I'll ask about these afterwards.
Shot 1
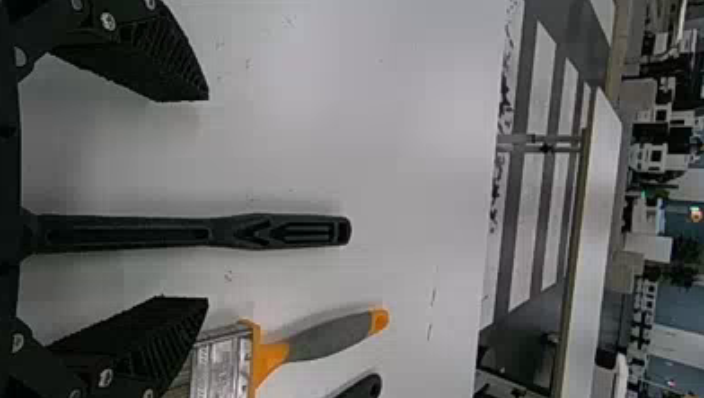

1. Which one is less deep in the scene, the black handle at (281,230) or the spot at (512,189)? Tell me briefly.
Should be the black handle at (281,230).
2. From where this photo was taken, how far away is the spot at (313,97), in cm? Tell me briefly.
Estimated at 25.2cm.
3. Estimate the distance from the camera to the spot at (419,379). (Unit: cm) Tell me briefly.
Its depth is about 40.3cm.
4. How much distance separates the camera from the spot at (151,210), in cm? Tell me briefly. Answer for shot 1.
That's 18.0cm.
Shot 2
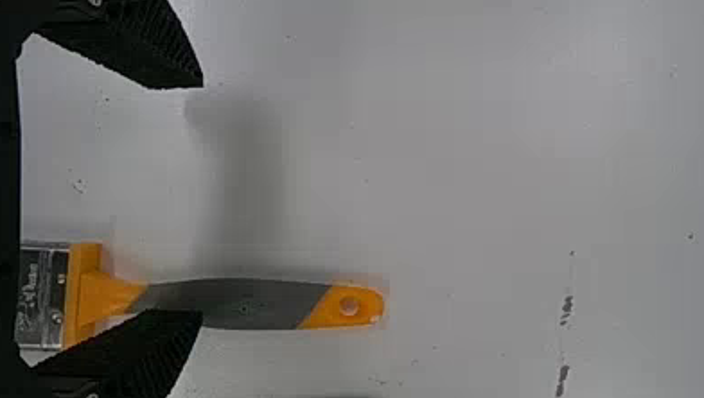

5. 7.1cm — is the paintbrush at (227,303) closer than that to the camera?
no
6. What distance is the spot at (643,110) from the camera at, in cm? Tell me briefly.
20.8cm, roughly.
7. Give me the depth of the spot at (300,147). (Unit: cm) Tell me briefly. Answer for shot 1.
The camera is 24.8cm from the spot at (300,147).
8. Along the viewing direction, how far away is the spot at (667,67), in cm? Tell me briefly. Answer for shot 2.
About 20.9cm from the camera.
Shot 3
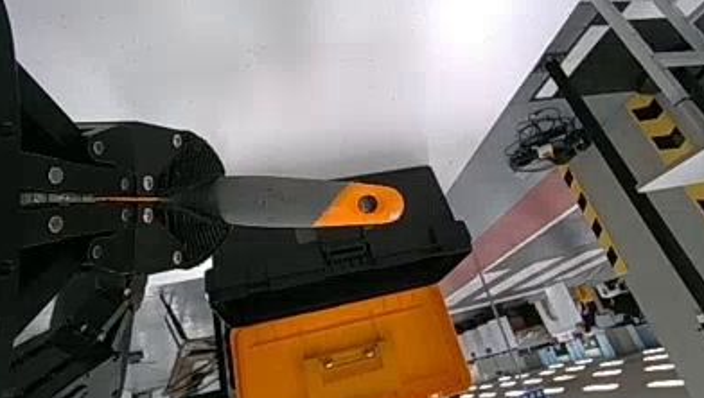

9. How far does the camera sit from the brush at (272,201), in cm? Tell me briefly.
About 18.1cm from the camera.
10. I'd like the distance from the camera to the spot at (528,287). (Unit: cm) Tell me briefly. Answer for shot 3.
I'd say 669.0cm.
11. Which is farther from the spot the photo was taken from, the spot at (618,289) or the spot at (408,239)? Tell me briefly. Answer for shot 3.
Looks like the spot at (618,289).
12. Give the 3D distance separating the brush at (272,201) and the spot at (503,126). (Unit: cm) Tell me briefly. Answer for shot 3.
Around 210.6cm, point to point.
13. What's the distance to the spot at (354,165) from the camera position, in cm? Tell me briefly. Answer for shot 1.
Around 29.1cm.
